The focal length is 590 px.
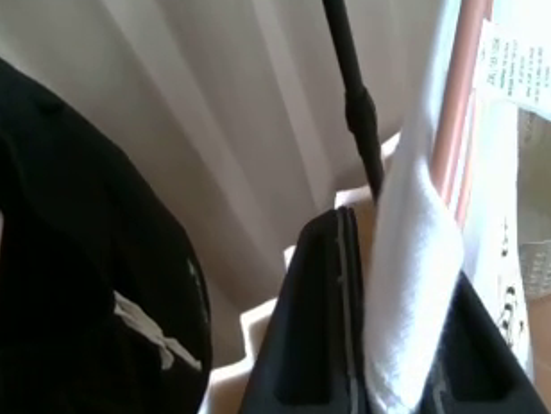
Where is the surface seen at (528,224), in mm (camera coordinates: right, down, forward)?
(563, 37, 1242)

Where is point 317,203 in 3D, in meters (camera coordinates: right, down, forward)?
(0.093, -0.009, 1.245)

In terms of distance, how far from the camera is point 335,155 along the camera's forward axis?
47.70 inches

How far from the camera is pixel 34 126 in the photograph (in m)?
0.463

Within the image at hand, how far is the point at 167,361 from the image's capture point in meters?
0.507

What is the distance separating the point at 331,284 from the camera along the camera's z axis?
110 millimetres

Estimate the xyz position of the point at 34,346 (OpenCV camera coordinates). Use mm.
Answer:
(-137, 80, 338)

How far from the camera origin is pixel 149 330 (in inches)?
18.79

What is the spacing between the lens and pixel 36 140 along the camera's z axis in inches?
17.88

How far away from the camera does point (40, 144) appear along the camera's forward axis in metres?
0.456

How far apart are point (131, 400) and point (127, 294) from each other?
148mm

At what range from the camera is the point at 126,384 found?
0.410 meters

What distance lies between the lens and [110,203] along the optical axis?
55.5 centimetres
